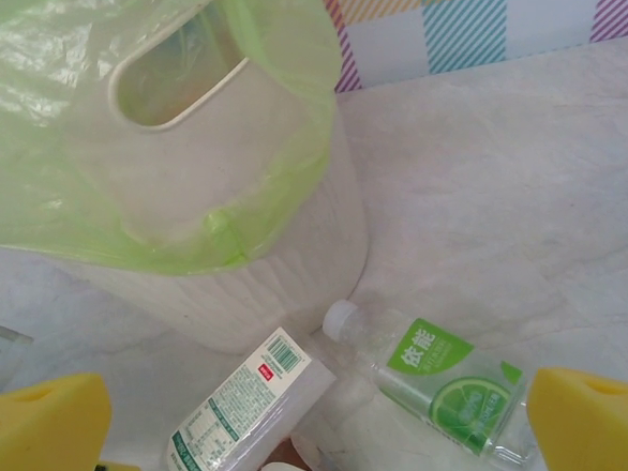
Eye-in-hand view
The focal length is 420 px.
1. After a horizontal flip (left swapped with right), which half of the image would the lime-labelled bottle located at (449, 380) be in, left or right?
Left
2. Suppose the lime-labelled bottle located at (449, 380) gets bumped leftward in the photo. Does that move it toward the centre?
Yes
